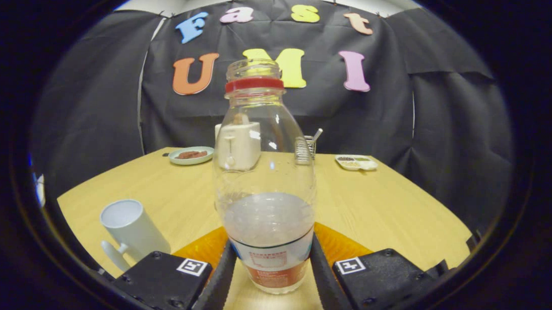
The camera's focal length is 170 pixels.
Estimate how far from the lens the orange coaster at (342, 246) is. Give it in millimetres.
92 millimetres
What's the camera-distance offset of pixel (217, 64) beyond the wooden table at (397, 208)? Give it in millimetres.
495 millimetres
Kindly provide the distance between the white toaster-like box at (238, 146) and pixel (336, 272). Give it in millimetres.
95 millimetres
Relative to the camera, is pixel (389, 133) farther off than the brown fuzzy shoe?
I don't see a brown fuzzy shoe.
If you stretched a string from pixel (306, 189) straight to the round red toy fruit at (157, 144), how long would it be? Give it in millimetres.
This image doesn't seem to have a round red toy fruit in it.
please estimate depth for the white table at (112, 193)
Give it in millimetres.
There isn't a white table in this view.
